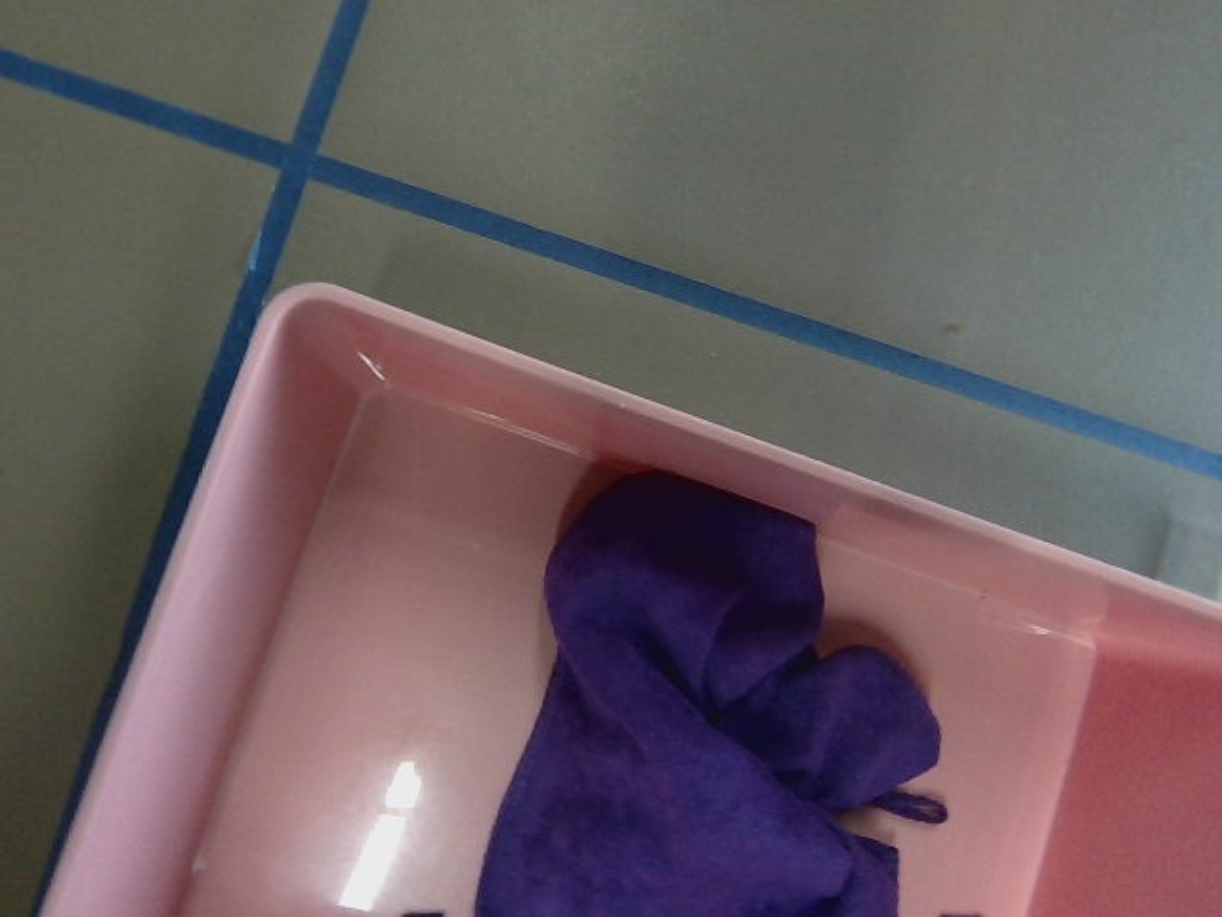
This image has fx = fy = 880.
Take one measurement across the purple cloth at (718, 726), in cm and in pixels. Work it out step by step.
True size ≈ 13.6 cm
Opposite edges: (549, 690), (922, 770)
Size in pixels = √((922 - 549)² + (770 - 690)²) = 381 px
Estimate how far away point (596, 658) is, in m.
0.287
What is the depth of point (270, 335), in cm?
22.2
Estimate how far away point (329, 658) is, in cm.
31.8
